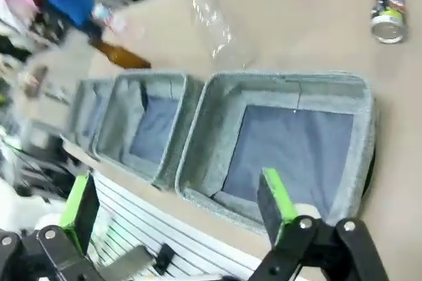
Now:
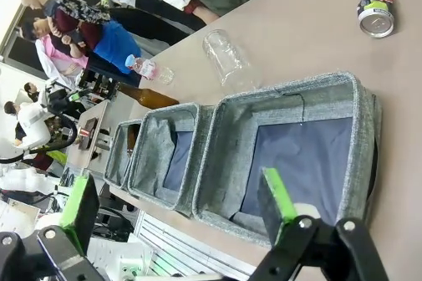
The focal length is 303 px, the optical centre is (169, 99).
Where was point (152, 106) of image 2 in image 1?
[123, 66]
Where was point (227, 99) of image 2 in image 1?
[221, 75]
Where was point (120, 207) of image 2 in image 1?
[65, 161]
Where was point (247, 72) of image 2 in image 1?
[240, 47]
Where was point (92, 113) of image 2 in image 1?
[42, 60]
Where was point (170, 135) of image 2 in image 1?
[141, 99]
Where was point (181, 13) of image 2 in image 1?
out of view
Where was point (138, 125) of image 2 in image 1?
[103, 84]
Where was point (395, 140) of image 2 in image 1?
[390, 145]
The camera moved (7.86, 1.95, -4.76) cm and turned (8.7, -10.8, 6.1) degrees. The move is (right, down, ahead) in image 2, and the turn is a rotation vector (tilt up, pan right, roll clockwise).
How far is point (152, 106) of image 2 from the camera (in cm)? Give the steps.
Same point in image 1: (123, 66)
Lens distortion: small
Corrected for the turn = (123, 66) rotated by (-8.7, 10.8, -6.1) degrees = (180, 114)
Parallax in x = 180 - 152 = 28 px
Pixels from centre = 180 - 169 = 11 px
Depth = (focal length × move right - pixels from centre × move ahead) / parallax = (303 × 7.86 - 11 × (-4.76)) / 28 = (2381.58 - (-52.36)) / 28 = 2433.94 / 28 = 86.9 cm
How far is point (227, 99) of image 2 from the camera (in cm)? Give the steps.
Same point in image 1: (221, 75)
Lens distortion: small
Corrected for the turn = (221, 75) rotated by (-8.7, 10.8, -6.1) degrees = (282, 112)
Parallax in x = 282 - 227 = 55 px
Pixels from centre = 282 - 169 = 113 px
Depth = (focal length × move right - pixels from centre × move ahead) / parallax = (303 × 7.86 - 113 × (-4.76)) / 55 = (2381.58 - (-537.88)) / 55 = 2919.46 / 55 = 53.1 cm
